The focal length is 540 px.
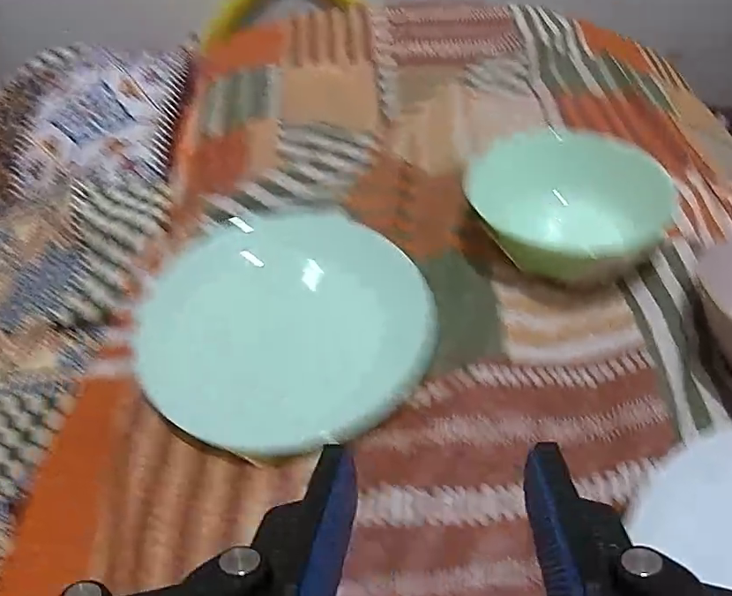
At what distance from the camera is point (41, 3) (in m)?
1.113

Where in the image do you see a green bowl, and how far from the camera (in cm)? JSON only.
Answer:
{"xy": [571, 219], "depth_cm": 38.4}

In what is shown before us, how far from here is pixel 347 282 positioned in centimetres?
35.8

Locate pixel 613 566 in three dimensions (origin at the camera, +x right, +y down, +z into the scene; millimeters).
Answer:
(36, 40, 67)

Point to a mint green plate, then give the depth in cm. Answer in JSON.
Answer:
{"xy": [283, 333], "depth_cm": 33.3}

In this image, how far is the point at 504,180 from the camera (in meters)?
0.379

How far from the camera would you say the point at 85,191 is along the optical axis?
0.522m

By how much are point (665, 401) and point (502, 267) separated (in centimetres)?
14.4

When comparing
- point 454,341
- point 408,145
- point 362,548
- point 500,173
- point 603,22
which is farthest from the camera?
point 603,22

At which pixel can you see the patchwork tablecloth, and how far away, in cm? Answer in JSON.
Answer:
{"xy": [444, 588], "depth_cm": 21.6}

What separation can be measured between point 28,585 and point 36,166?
0.489 metres

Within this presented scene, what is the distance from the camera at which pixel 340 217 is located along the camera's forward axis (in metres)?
0.385

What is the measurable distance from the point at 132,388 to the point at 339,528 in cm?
25.7

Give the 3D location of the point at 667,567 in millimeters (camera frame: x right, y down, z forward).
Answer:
(43, 40, 64)

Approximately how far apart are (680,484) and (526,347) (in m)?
0.122

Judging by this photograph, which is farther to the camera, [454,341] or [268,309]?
[268,309]

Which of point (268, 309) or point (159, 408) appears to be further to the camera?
point (268, 309)

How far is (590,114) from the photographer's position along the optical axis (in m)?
0.531

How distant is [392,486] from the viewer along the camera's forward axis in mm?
255

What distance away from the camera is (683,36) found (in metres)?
1.489
